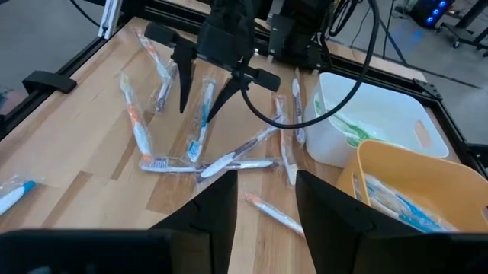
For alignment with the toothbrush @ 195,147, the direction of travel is left.
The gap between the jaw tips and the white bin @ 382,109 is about 433 mm.
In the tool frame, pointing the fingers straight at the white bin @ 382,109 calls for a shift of 246 mm to the right and 55 mm down.
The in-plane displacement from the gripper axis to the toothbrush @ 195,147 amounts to 79 mm to the left and 78 mm down.
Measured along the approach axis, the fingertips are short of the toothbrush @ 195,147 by 223 mm.
